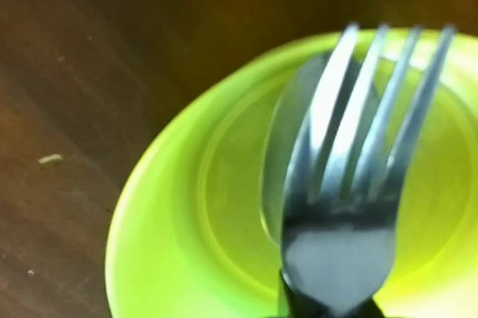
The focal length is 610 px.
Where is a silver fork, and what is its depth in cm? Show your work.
Position in the image: (341, 186)
Edges: (294, 146), (405, 175)
Span in pixels = sqrt((405 - 294)^2 + (175 - 146)^2) = 115 px
True span ≈ 2.9 cm
Distance = focal length * true span / span in pixels = 610 * 2.9 / 115 = 15.4 cm
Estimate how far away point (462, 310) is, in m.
0.187
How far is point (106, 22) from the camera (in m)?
0.159
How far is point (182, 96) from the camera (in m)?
0.169
